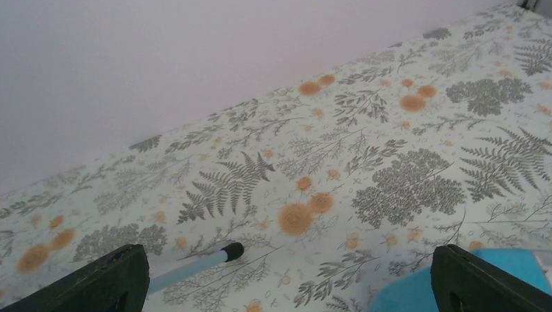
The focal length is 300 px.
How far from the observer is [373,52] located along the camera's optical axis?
59.9 centimetres

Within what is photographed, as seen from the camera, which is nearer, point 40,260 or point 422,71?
point 40,260

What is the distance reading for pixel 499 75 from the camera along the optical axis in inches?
19.73

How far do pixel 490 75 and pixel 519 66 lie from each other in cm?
5.6

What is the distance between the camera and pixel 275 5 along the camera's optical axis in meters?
0.46

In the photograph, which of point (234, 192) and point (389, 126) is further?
point (389, 126)

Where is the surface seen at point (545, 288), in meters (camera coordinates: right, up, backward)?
(0.123, -0.061, -0.135)

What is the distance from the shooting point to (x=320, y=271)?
35.0cm

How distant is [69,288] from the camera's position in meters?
0.07

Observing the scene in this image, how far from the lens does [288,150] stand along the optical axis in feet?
1.55

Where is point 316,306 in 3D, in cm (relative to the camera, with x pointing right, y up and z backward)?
(4.4, -16.3, -32.7)

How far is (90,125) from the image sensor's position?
0.49 metres

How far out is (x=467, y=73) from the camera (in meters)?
0.52

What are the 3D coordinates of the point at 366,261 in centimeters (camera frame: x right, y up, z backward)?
(10.5, -12.2, -34.7)

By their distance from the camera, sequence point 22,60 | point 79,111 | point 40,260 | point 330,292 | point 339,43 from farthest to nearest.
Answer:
1. point 339,43
2. point 79,111
3. point 40,260
4. point 22,60
5. point 330,292

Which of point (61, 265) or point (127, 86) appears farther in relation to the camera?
point (127, 86)

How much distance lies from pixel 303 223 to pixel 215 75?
0.28m

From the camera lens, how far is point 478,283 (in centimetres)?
7.0

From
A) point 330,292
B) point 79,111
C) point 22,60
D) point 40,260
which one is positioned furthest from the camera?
point 79,111

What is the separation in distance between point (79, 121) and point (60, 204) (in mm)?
134

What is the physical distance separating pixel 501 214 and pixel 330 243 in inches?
8.23

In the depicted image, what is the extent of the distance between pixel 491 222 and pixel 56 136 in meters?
0.62

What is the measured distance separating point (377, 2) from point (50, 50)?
0.51m
